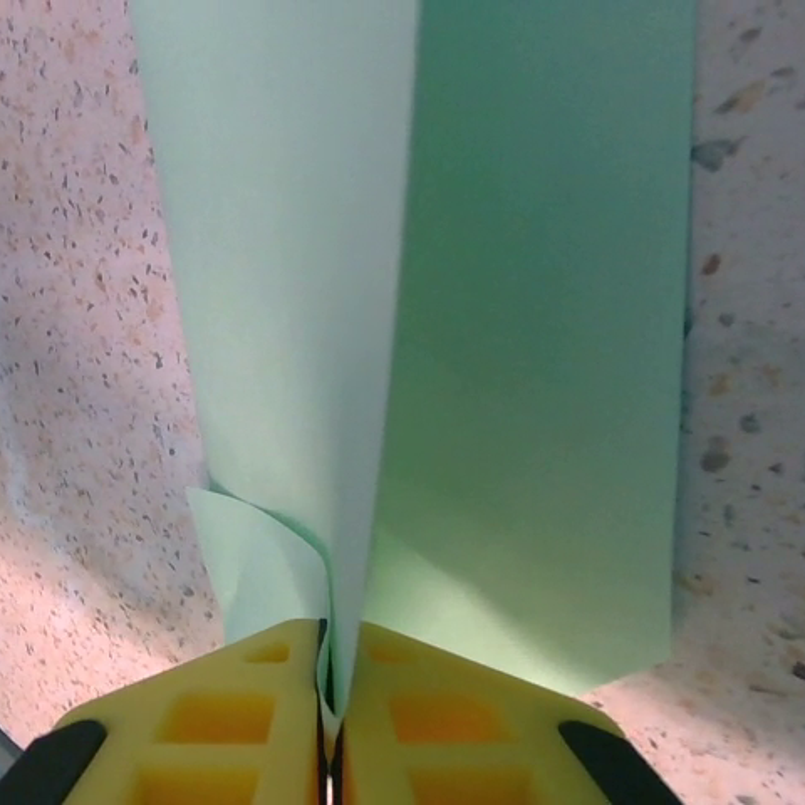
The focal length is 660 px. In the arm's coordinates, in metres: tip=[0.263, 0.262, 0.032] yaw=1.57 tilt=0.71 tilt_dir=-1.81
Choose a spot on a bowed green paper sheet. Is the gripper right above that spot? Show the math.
Bowed green paper sheet: pixel (426, 200)
Going straight down, the gripper lands at: (415, 584)
Error right in the picture ≈ -0.001 m
Error up in the picture ≈ 0.061 m
Picture right, in the arm's axes = (cos(yaw), sin(yaw)) = (cos(1.57), sin(1.57)) = (0.001, 1.000)
Picture up, in the arm's axes = (-sin(yaw), cos(yaw)) = (-1.000, 0.001)
Move = error right × picture right + error up × picture up = -0.001 × (0.001, 1.000) + 0.061 × (-1.000, 0.001) = (-0.061, -0.001) m
Target = tip + move = (0.263, 0.262) + (-0.061, -0.001) = (0.202, 0.261) m
Distance to move = √((-0.061)² + (-0.001)²) = 0.061 m
Lined up (within 0.02 m)? 0.061 ≥ 0.02, so no
